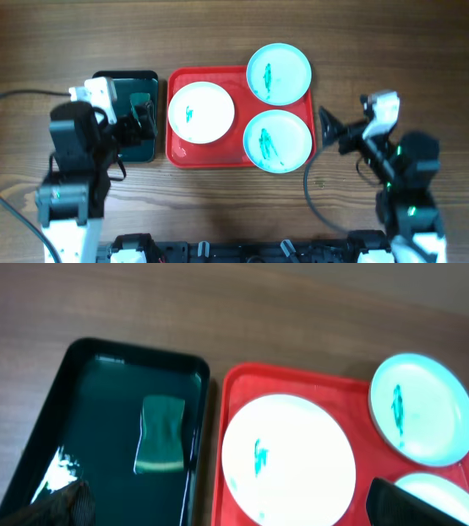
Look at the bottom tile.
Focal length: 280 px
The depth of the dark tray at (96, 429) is 0.344 m.
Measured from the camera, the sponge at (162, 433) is 0.333 m away.
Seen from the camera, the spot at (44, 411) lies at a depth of 0.307 m.
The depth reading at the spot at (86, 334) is 0.404 m.
